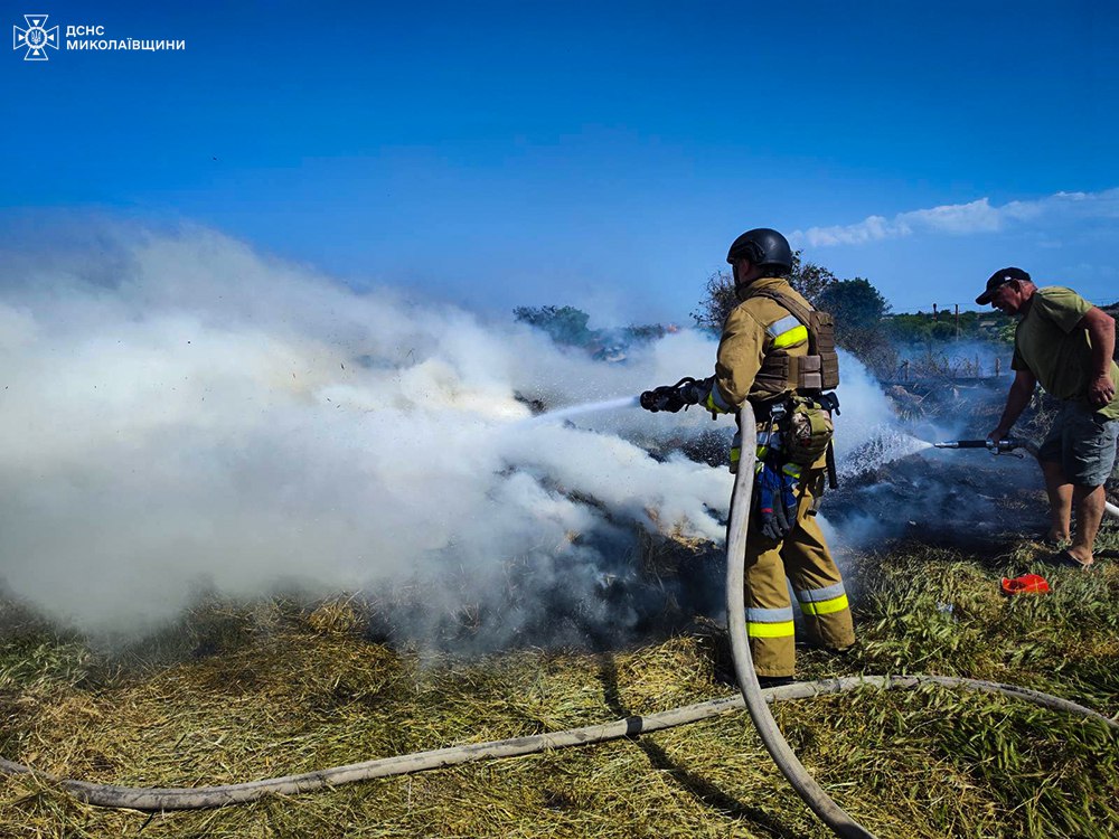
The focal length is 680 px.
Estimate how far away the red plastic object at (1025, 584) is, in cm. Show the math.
Endpoints: (1001, 585), (1048, 583)
Physical size ≈ 36.3 cm
Size in the image = √((1048 − 1001)² + (585 − 583)²) = 47 px
Depth = focal length × physical size / size in the image = 680 × 36.3 / 47 = 525.2 cm
